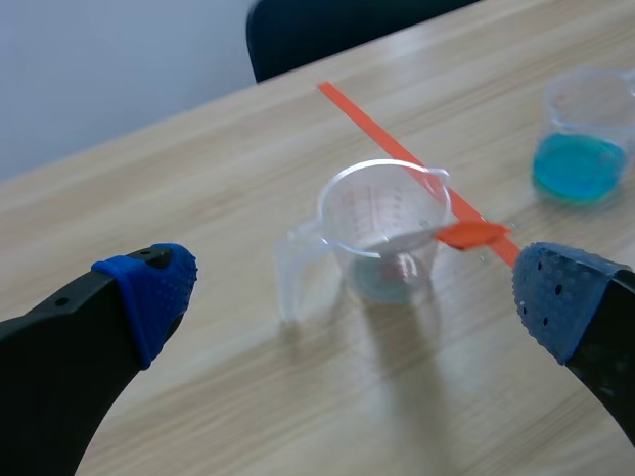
**Can you tell how far the spot at pixel (78, 207) is from the camera (cm)? A rough figure will do.**
Looks like 48cm.

**Quick one: depth of the blue cup @ (581, 164) (cm)? A rough figure will do.**
About 35cm from the camera.

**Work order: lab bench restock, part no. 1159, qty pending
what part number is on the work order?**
The part number is 1159.

**What distance separates the spot at pixel (220, 274) from the camera (cm)? A rough figure will do.**
Roughly 39cm.

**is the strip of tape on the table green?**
No, it's orange-red.

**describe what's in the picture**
Two black gripper fingers with blue textured tips reach over a light wood table holding two clear plastic cups, one with blue liquid in it, and a strip of colored tape.

**The spot at pixel (70, 423) and the spot at pixel (246, 465): how much farther off is the second one (cm)? A rough figure will do.**
Estimated 20cm.

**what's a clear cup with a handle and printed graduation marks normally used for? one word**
Measuring

